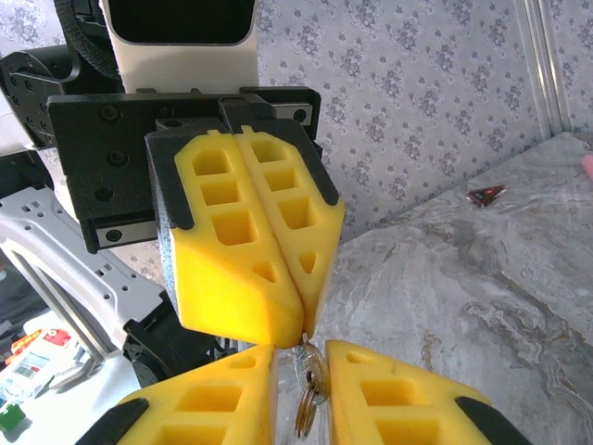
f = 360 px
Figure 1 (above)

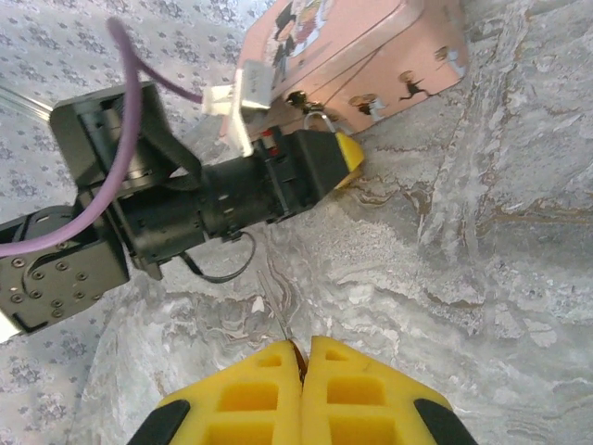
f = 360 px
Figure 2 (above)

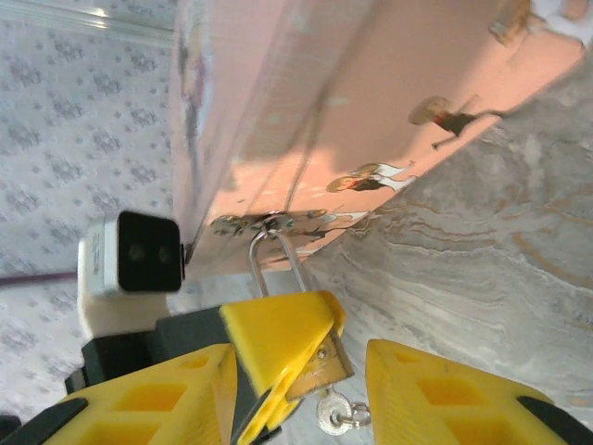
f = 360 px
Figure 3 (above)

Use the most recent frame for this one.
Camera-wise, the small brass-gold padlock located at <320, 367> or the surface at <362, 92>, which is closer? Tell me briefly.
The surface at <362, 92> is closest.

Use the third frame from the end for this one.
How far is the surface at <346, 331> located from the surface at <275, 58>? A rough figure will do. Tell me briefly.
Straight line: 457 millimetres.

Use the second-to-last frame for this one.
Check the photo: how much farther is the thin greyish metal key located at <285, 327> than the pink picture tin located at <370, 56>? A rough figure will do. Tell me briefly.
Around 80 millimetres, I think.

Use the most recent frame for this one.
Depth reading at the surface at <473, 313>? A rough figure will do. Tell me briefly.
Its depth is about 133 millimetres.

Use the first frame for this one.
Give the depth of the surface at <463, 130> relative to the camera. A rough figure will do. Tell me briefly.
The surface at <463, 130> sits about 708 millimetres away.

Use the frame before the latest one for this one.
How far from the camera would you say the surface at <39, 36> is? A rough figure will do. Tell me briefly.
That's 628 millimetres.

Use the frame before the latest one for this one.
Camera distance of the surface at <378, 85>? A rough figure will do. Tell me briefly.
I'd say 287 millimetres.

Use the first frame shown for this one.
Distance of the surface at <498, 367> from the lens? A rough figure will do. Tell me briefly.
That's 323 millimetres.

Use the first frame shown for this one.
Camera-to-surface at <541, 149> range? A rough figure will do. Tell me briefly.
I'd estimate 664 millimetres.

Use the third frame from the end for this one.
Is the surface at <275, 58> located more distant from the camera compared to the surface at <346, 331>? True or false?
True.

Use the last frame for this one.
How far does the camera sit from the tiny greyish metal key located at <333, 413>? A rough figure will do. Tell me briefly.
117 millimetres or so.

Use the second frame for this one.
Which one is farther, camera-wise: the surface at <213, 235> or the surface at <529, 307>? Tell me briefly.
The surface at <213, 235> is deeper.

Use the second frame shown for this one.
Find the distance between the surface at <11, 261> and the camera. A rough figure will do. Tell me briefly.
Somewhere near 184 millimetres.

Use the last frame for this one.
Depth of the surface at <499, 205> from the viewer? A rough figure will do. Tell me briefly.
Close to 123 millimetres.

